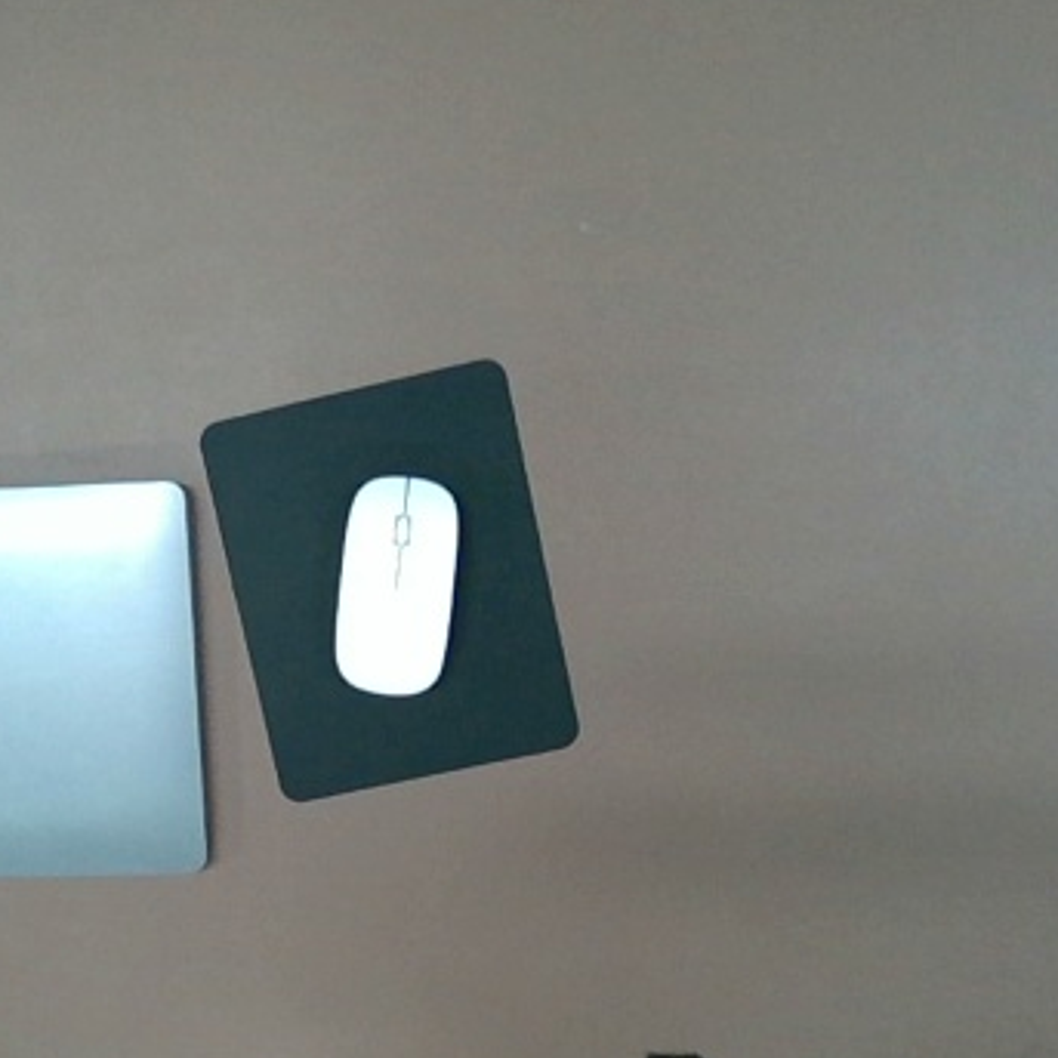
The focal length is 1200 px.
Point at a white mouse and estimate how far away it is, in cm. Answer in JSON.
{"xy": [399, 550], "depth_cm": 61.2}
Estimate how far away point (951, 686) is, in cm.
62.9
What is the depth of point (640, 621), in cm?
63.3
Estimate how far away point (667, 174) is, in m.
0.604
